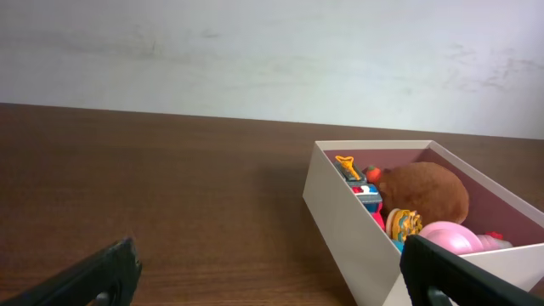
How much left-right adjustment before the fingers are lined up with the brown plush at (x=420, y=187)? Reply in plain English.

The lateral move that lines the hand up with the brown plush at (x=420, y=187) is 18.0cm right.

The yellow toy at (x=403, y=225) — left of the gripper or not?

no

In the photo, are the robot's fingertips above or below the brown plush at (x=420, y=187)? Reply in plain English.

In the photo, the robot's fingertips are below the brown plush at (x=420, y=187).

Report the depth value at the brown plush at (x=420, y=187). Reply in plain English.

The camera's distance to the brown plush at (x=420, y=187) comes out to 33.5cm.

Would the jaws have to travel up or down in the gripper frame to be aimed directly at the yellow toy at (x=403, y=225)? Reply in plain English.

For pointing at the yellow toy at (x=403, y=225), the required vertical shift in the gripper frame is down.

